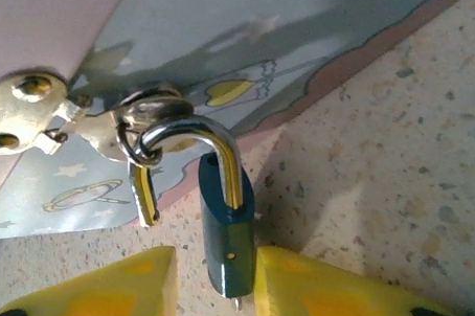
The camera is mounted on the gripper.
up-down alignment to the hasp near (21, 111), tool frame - Up: 2 in
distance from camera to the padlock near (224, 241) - 4 in
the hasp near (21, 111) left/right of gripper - Left
